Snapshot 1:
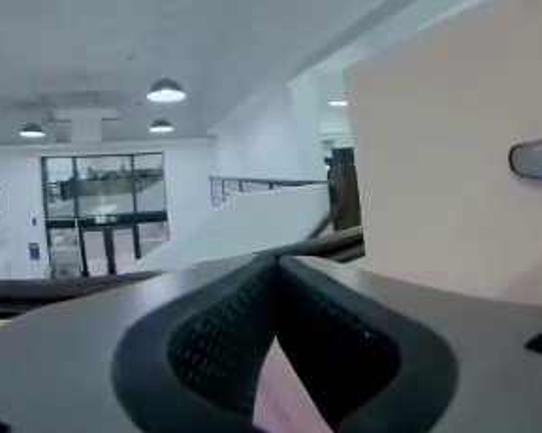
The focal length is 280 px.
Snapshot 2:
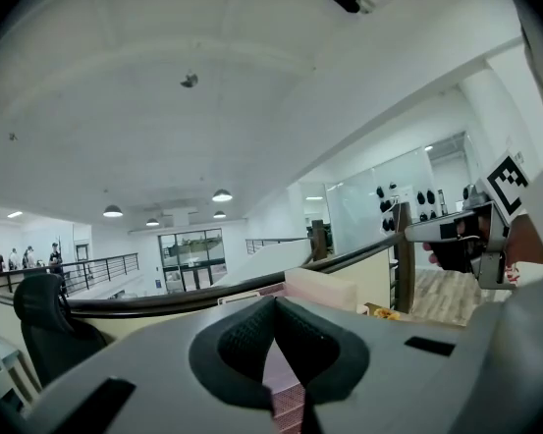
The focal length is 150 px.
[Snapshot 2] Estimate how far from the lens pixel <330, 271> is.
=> approximately 0.61 m
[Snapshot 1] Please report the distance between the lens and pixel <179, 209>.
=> approximately 6.64 m
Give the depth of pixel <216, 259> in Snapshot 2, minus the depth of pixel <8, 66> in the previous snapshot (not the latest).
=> 2.81 m
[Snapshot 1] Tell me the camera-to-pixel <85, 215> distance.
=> approximately 6.35 m
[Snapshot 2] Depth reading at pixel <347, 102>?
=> approximately 1.41 m
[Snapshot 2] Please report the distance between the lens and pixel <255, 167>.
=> approximately 4.48 m
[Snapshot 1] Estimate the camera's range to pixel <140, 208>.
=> approximately 6.50 m
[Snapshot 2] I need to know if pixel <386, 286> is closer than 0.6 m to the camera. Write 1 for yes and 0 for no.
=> 0
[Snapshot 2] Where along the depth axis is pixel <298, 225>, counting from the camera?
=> approximately 3.58 m
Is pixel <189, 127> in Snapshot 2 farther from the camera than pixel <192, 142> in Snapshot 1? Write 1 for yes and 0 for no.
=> 0
